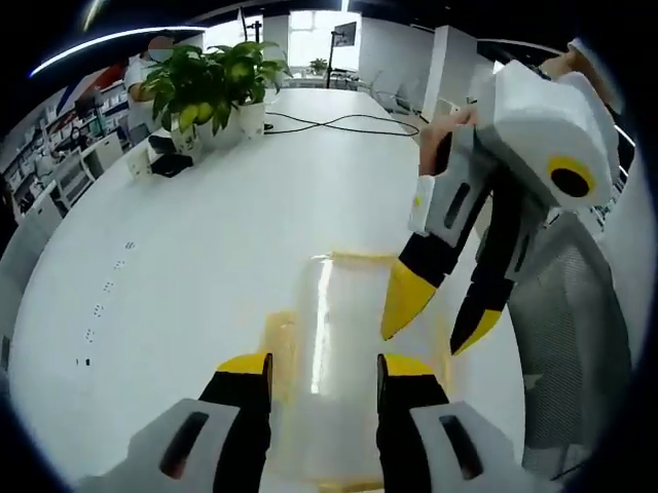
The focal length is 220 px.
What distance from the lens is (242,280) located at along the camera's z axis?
0.238 m

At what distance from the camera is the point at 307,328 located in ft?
0.685

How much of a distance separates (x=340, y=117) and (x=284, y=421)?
0.849 m

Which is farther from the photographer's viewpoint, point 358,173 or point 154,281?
point 358,173

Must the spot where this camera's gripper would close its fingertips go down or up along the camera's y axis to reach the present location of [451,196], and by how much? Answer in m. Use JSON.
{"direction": "up", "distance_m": 0.079}

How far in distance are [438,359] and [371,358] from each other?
0.076 metres

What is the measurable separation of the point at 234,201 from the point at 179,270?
0.148 metres

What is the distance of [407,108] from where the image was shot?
8.673 ft

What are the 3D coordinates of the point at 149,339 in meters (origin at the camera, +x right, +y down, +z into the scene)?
(-0.204, 0.098, 0.175)

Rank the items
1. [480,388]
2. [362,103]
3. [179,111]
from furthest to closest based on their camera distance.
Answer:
[362,103] → [179,111] → [480,388]

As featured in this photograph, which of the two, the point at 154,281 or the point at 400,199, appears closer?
the point at 154,281

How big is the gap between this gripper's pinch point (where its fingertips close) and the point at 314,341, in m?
0.084

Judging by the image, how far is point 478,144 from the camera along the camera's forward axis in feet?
0.262

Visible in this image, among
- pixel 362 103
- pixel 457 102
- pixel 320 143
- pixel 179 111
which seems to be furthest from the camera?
pixel 457 102

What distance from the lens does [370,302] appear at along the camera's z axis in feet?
0.760

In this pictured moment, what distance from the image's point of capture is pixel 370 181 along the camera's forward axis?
391mm

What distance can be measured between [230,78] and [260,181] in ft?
0.895

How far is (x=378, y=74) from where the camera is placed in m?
2.393

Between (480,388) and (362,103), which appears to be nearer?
(480,388)

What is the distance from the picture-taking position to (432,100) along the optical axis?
3.165 m

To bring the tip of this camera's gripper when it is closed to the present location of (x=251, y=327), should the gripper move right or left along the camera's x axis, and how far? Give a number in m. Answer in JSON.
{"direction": "left", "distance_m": 0.073}

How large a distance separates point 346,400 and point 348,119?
0.801m

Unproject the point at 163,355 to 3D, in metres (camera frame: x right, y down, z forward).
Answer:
(-0.175, 0.110, 0.168)

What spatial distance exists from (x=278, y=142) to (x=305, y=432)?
1.906 feet

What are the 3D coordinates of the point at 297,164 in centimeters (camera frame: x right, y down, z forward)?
(-5.8, -18.4, 41.7)

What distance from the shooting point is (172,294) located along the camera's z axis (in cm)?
21.6

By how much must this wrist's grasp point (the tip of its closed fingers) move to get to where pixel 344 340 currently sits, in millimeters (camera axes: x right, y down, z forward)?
(21, 35, 78)
